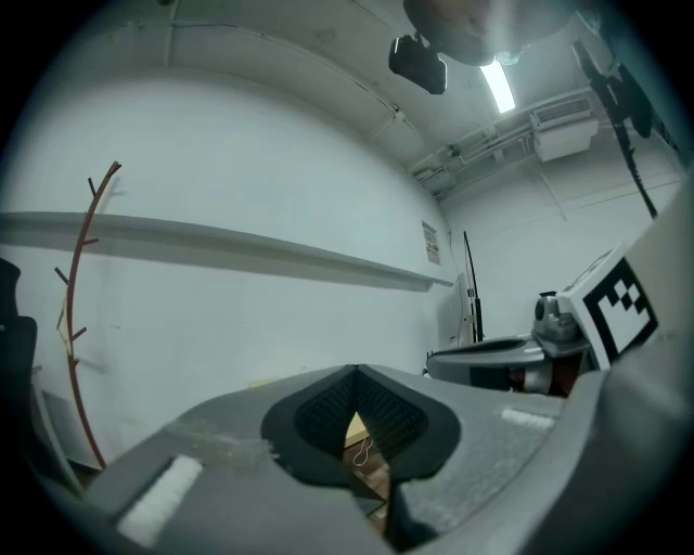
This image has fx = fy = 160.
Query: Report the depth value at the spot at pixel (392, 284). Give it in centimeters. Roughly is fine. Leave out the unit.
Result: 152
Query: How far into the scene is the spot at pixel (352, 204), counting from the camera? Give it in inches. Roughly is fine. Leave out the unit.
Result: 47
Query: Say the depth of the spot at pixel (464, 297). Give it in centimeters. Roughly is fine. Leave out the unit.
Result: 211
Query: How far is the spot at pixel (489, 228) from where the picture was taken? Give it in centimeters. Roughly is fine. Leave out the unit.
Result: 194
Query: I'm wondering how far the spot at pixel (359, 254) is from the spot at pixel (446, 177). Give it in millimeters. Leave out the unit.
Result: 2287
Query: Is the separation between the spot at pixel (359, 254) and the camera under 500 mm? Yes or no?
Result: No.
